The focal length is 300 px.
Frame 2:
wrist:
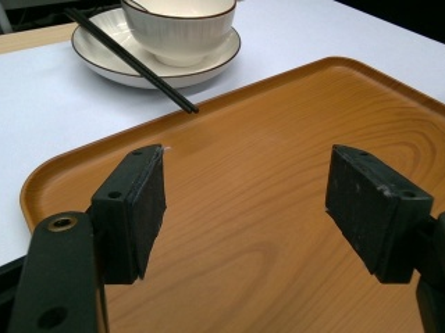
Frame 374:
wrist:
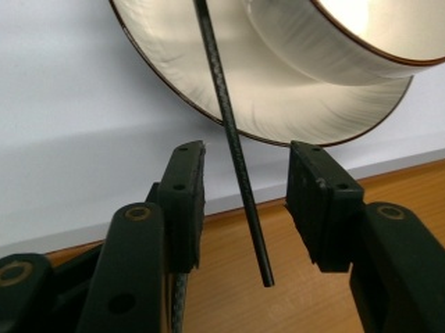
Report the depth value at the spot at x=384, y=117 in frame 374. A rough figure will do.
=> 0.15 m
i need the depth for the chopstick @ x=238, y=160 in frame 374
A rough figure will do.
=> 0.12 m
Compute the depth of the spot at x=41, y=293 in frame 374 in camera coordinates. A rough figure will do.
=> 0.05 m
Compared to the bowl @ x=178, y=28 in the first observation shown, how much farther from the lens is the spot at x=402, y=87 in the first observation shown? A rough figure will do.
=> 0.06 m
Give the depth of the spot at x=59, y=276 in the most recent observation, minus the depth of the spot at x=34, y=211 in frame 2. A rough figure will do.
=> -0.13 m
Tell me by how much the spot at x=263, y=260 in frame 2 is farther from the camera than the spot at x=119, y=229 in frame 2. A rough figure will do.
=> 0.11 m
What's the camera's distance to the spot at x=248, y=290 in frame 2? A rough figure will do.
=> 0.17 m
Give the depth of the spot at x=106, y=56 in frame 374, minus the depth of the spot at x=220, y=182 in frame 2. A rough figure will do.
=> -0.08 m
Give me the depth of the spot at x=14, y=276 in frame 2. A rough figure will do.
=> 0.07 m
